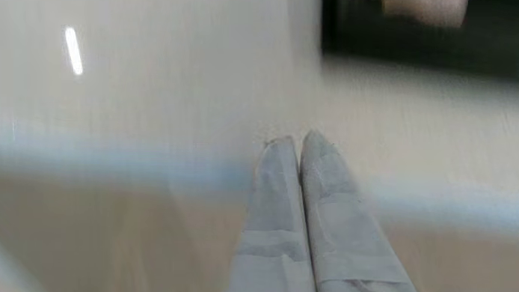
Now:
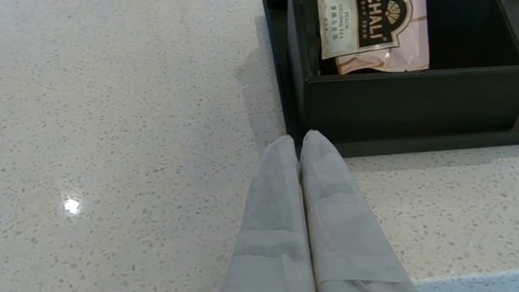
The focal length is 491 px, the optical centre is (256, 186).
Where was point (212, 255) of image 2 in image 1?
[232, 124]
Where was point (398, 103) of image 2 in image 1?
[425, 28]
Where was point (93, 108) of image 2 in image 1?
out of view
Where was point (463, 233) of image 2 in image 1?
[443, 155]
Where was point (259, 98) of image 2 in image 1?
out of view
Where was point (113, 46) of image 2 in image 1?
out of view
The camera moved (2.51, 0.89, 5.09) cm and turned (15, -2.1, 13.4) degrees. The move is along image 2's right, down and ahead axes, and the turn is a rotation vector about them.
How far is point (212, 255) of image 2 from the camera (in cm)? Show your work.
Match in image 1: (232, 124)
Lens distortion: small
With the camera's turn undone = (232, 124) rotated by (-15, 2.1, -13.4) degrees = (251, 257)
Shift in x = 251 - 212 = 39 px
Pixels from centre = 251 - 256 = -5 px
Depth = (focal length * move right - pixels from centre * move ahead) / shift = (491 * 2.51 - (-5) * 5.09) / 39 = (1232.41 - (-25.45)) / 39 = 1257.86 / 39 = 32.3 cm
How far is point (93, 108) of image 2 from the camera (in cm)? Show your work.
Match in image 1: out of view, so can't triangulate
Depth by eye: about 42.7 cm
